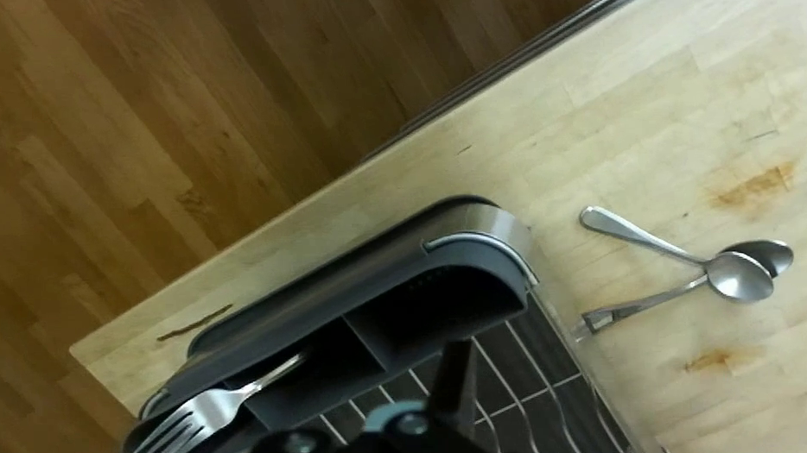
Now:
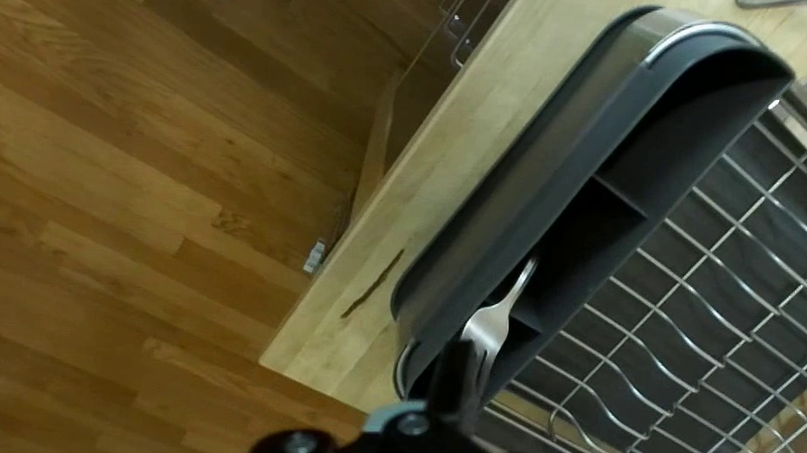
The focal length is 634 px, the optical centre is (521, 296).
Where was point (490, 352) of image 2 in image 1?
[200, 434]
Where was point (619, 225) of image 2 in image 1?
[367, 365]
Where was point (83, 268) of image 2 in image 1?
[42, 187]
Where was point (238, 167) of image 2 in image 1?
[222, 159]
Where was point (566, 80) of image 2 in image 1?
[398, 226]
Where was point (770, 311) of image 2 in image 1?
out of view
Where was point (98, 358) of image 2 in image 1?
[17, 271]
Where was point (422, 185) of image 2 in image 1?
[266, 258]
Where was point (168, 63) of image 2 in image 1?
[201, 48]
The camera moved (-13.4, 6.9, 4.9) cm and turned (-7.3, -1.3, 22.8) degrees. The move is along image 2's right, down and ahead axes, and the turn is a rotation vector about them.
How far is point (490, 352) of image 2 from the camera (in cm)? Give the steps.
Same point in image 1: (200, 434)
Lens distortion: small
With the camera's turn undone = (200, 434) rotated by (7.3, 1.3, -22.8) degrees = (287, 458)
Disparity in x = 287 - 490 = -203 px
Pixels from centre = 287 - 521 = -234 px
Depth = (focal length * move right - pixels from centre * move ahead) / disparity = (634 * (-13.4) - (-234) * 4.9) / (-203) = (-8495.6 - (-1146.6)) / (-203) = -7349 / (-203) = 36.2 cm
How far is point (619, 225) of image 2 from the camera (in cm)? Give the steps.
Same point in image 1: (367, 365)
Lens distortion: small
With the camera's turn undone = (367, 365) rotated by (7.3, 1.3, -22.8) degrees = (406, 336)
Disparity in x = 406 - 619 = -213 px
Pixels from centre = 406 - 521 = -115 px
Depth = (focal length * move right - pixels from centre * move ahead) / disparity = (634 * (-13.4) - (-115) * 4.9) / (-213) = (-8495.6 - (-563.5)) / (-213) = -7932.1 / (-213) = 37.2 cm
